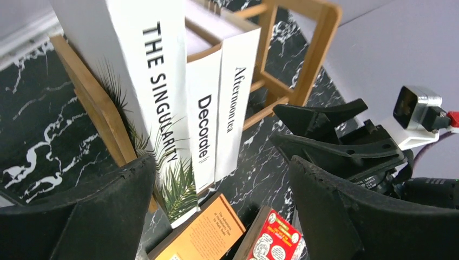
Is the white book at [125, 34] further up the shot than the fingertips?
yes
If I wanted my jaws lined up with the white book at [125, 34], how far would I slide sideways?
left: 1.9 inches
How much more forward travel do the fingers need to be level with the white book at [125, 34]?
~1.1 inches
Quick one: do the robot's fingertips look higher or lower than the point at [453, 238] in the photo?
higher
